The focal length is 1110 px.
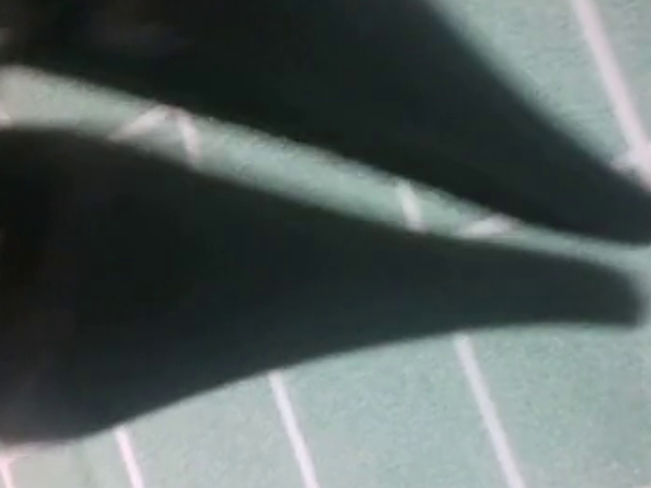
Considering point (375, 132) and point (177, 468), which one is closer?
point (375, 132)

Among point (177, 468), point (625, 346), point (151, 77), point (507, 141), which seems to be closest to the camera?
point (151, 77)

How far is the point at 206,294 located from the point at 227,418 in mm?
117

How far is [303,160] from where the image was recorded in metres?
0.20

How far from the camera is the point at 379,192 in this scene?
195mm

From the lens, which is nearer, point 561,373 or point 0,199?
point 0,199

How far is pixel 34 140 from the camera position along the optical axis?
0.296 feet

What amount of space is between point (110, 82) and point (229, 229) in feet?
0.06

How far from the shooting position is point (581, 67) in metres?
0.17

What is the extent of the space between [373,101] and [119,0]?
2.5 centimetres

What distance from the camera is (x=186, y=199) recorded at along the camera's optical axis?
9.8 centimetres

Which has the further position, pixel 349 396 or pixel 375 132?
pixel 349 396

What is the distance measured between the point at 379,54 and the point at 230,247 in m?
0.02

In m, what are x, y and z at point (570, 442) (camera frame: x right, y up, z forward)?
(0.039, -0.032, 0.176)

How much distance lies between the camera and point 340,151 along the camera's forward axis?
0.330ft

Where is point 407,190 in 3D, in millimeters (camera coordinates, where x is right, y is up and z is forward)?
(14, 9, 191)

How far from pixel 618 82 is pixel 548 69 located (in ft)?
0.04

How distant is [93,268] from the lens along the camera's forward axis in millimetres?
96

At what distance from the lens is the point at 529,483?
0.590ft

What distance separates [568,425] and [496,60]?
0.06 meters

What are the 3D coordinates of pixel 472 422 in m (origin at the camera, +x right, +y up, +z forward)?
(0.025, -0.030, 0.186)

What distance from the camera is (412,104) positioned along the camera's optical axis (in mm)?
102

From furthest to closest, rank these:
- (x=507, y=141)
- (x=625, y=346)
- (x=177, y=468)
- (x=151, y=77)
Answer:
(x=177, y=468) → (x=625, y=346) → (x=507, y=141) → (x=151, y=77)
